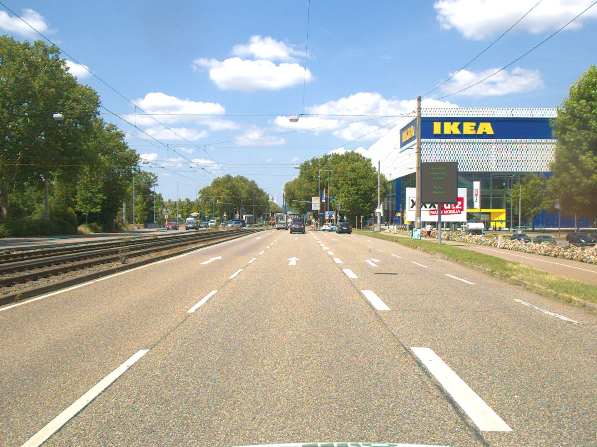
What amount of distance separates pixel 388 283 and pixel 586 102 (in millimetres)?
16391

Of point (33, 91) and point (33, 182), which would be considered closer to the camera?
point (33, 91)

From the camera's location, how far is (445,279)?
54.1 feet

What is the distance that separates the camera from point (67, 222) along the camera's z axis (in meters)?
69.4

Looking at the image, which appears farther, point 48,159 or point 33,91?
point 48,159

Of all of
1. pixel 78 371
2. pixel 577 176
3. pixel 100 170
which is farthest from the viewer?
pixel 100 170

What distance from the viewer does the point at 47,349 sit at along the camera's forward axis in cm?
712

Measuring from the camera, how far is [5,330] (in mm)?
8398

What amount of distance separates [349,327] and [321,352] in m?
1.90

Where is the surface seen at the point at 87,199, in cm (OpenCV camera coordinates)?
(-2680, -292, 7750)

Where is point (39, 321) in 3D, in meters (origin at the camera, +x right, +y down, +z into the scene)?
(-3.84, 1.39, 9.08)

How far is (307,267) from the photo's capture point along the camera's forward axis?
19653 mm

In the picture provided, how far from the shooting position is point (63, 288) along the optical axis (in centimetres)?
1345

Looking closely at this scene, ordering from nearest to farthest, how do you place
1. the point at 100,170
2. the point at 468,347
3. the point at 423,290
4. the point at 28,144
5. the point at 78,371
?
the point at 78,371, the point at 468,347, the point at 423,290, the point at 28,144, the point at 100,170

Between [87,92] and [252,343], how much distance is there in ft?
180

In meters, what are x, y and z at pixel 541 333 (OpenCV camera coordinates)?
(3.39, 1.47, 8.31)

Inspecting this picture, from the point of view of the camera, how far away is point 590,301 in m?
11.2

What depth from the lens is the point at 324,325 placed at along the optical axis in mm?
8830

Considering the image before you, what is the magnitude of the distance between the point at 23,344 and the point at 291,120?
36.2 m

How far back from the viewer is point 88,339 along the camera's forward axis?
776cm

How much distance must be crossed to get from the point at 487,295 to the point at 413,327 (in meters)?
4.84

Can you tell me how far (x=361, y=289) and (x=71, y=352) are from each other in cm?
731

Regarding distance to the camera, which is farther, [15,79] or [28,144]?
[28,144]
